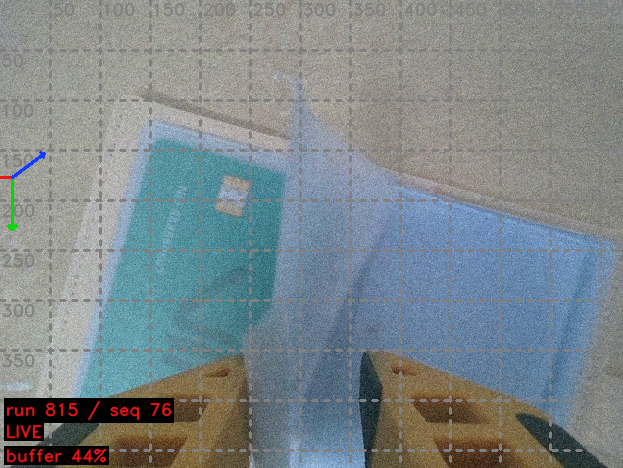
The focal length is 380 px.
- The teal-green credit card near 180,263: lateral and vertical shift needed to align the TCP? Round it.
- The offset is 4 cm left and 1 cm up.
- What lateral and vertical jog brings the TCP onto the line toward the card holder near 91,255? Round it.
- Slide 7 cm left and 1 cm up.
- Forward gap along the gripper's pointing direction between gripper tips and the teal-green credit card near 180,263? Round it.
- 3 cm ahead.
